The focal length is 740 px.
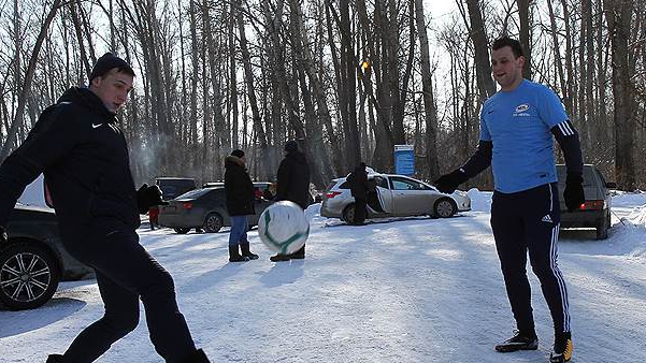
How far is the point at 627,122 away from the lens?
77.4ft

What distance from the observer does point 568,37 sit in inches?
1645

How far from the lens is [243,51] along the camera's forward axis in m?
35.9

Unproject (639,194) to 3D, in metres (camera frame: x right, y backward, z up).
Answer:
(9.18, -21.01, -0.39)

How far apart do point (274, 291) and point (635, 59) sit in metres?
30.0

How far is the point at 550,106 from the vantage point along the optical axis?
15.2 feet

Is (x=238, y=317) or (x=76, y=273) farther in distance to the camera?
(x=76, y=273)

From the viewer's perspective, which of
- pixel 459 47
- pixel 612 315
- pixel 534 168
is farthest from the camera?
pixel 459 47

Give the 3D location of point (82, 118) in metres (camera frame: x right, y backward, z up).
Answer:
(-1.17, -3.73, 0.31)

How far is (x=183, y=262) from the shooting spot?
11.3 metres

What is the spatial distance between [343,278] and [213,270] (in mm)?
2269

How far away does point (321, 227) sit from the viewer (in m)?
19.0

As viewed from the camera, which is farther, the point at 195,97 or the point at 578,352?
the point at 195,97

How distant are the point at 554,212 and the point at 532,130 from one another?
0.54 m

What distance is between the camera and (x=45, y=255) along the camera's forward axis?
7764 millimetres

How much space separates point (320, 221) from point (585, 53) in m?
26.2

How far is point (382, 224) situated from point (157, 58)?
28.1 m

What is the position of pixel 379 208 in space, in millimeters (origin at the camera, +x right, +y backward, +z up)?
(1533, -19837, -731)

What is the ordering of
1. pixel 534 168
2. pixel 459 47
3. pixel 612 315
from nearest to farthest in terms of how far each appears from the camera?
pixel 534 168
pixel 612 315
pixel 459 47

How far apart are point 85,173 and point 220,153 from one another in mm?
54603

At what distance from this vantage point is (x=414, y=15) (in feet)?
107

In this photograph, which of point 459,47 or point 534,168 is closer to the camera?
point 534,168

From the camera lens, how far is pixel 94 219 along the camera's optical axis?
12.0 ft
